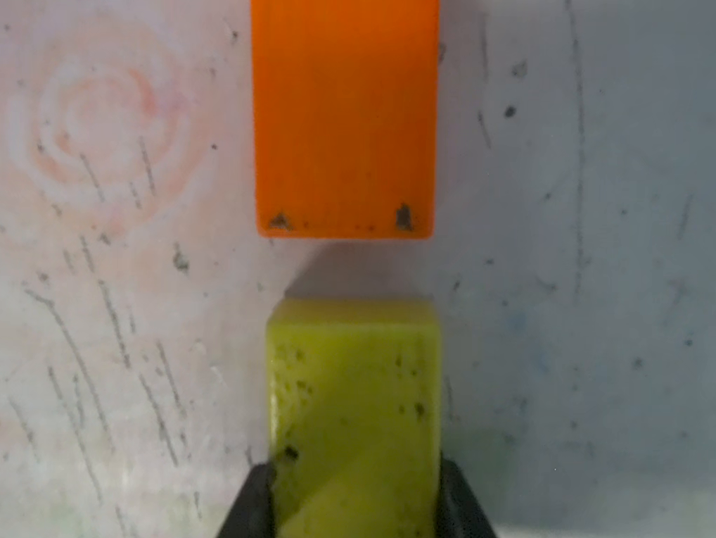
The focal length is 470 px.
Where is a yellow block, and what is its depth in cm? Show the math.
Position in the image: (353, 353)
Edge pixels: (272, 459), (439, 459)
Size in the image = 439 - 272 = 167 px
Actual size ~ 2.7 cm
Depth = focal length * actual size / size in the image = 470 * 2.7 / 167 = 7.6 cm
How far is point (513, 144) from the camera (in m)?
0.085
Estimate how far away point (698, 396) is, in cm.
9.0
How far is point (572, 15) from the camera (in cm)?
8.2
